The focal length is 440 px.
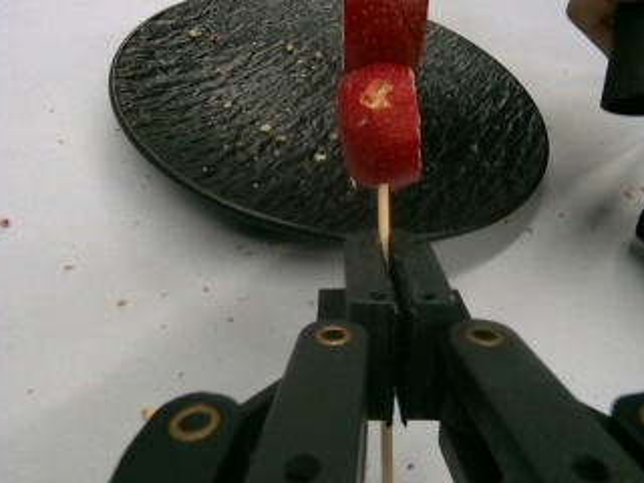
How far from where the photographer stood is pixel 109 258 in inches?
6.16

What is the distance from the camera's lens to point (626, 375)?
15.4 centimetres

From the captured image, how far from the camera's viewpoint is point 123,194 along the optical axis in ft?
0.58

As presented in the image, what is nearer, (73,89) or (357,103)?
(357,103)

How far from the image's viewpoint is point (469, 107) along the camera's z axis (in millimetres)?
234

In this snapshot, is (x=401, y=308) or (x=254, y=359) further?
(x=254, y=359)

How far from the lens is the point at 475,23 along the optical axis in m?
0.35

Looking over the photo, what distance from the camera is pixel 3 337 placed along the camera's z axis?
134mm

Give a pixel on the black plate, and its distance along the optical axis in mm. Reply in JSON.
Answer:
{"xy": [216, 121], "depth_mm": 195}

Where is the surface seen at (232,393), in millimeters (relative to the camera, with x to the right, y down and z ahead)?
(-27, 46, 132)

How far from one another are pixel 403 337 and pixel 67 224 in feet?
0.46

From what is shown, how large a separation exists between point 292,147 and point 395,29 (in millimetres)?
112

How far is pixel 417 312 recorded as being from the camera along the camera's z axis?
0.237 ft

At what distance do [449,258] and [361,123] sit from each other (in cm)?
11.0

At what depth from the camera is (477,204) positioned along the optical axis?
0.567ft

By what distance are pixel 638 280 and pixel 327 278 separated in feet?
0.46

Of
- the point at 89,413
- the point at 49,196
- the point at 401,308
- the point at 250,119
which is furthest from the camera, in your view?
the point at 250,119

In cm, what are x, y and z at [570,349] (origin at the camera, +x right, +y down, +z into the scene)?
(9.2, 4.0, 15.8)

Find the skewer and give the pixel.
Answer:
(385, 212)
